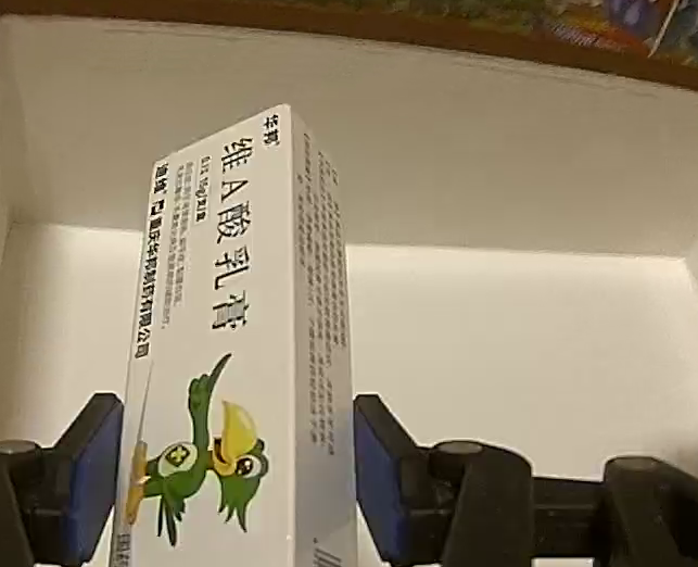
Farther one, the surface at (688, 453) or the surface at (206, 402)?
surface at (688, 453)

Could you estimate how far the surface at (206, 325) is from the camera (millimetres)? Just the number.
140

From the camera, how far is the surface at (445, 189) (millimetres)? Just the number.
345

